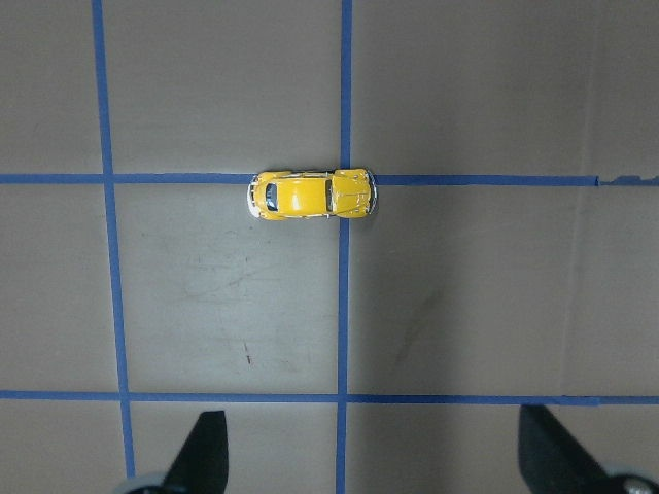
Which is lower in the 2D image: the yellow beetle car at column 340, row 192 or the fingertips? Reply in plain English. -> The fingertips are lower in the 2D image.
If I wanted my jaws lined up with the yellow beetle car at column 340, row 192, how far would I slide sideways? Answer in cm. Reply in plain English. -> Looks like 0.7 cm to the left.
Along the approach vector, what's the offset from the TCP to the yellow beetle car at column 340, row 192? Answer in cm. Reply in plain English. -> 29.9 cm.
